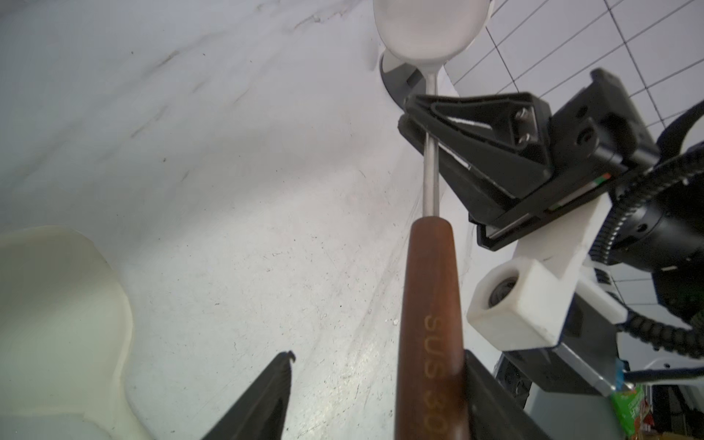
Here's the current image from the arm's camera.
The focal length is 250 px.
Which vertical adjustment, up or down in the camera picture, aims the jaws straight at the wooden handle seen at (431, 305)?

Up

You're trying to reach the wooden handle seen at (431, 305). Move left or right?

Right

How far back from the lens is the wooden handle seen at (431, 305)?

Approx. 8.7cm

